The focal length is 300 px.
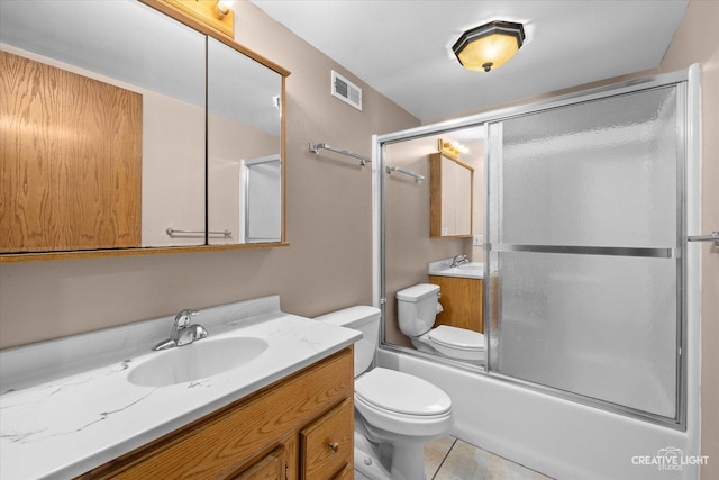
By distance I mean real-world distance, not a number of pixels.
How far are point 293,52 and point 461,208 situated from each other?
1754 mm

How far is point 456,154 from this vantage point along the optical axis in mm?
2430

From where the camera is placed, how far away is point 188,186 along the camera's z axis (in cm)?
112

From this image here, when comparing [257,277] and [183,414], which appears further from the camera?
[257,277]

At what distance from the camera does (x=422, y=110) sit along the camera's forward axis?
8.63 ft

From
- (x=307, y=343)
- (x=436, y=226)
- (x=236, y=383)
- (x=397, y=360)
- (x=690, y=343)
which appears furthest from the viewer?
(x=436, y=226)

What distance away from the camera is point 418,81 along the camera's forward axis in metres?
2.11

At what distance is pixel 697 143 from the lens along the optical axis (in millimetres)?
1249

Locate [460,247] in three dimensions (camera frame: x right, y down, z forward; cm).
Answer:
(89, 7, 266)

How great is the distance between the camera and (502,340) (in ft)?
5.66

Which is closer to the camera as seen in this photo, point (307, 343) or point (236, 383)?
point (236, 383)

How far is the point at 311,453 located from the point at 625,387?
148 cm

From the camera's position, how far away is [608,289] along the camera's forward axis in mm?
1441

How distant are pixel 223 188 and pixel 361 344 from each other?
1098mm

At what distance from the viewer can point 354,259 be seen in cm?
204

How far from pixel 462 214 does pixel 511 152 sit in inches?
39.1

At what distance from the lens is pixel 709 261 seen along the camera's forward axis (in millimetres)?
1167

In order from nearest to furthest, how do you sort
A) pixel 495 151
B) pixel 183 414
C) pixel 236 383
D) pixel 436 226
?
1. pixel 183 414
2. pixel 236 383
3. pixel 495 151
4. pixel 436 226

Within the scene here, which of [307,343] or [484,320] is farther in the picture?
[484,320]

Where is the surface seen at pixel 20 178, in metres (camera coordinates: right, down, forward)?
(-0.89, -0.16, 0.79)

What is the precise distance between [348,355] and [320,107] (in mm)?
1383

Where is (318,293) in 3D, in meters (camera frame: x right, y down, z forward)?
(-0.24, 0.31, 1.75)

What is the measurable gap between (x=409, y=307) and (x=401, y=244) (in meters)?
0.49
